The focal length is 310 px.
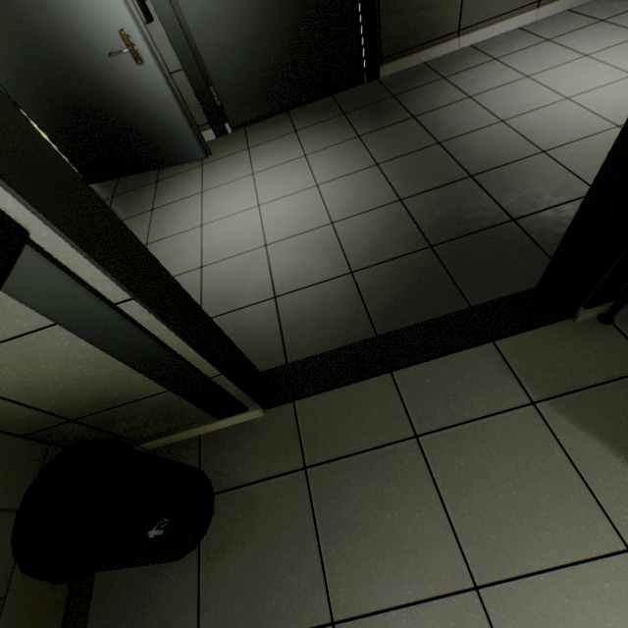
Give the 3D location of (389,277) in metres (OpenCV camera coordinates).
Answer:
(0.44, -0.22, 1.85)

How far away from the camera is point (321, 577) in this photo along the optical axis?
3.80 ft

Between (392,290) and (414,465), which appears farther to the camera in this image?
(392,290)

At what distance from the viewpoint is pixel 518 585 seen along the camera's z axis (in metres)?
1.03

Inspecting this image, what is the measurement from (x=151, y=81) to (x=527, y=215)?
3.06m

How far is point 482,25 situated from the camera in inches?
125

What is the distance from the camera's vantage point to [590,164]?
6.47 feet

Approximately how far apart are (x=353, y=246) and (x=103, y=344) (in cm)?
154

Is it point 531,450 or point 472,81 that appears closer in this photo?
point 531,450

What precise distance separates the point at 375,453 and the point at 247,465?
58 centimetres

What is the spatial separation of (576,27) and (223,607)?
199 inches

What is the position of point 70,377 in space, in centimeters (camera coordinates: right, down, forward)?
(-79, 20, 101)

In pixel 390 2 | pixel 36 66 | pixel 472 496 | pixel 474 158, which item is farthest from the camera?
pixel 390 2

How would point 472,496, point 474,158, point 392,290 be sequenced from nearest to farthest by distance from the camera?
point 472,496, point 392,290, point 474,158

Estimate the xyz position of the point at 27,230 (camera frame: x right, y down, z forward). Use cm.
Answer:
(-56, -16, 61)

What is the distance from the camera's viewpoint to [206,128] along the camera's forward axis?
11.1ft

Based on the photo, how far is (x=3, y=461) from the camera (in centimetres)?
116

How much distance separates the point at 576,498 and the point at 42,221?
175 centimetres

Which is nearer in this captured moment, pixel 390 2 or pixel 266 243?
pixel 266 243

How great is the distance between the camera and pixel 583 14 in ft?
10.1

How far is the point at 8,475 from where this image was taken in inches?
45.7

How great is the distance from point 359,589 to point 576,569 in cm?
71

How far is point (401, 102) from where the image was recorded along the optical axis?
9.68 feet
